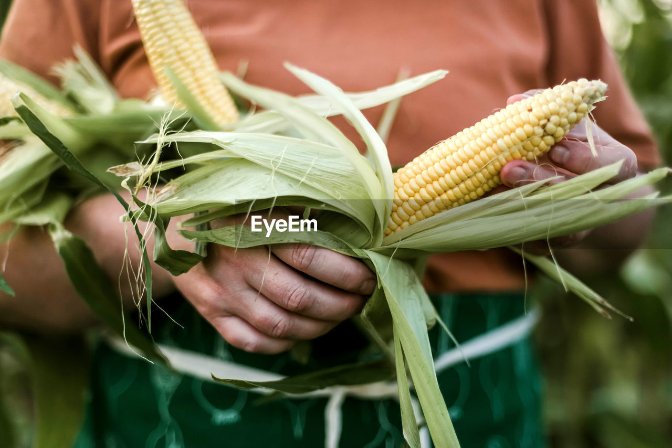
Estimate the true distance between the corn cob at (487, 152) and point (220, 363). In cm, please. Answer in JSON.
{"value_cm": 27.9}
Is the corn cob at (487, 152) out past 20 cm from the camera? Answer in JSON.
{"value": true}
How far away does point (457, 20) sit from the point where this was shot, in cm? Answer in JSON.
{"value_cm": 49.2}
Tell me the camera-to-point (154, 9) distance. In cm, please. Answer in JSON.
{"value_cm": 44.9}
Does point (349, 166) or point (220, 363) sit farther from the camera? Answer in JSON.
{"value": "point (220, 363)"}
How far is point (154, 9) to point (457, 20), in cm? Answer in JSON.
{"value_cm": 23.5}
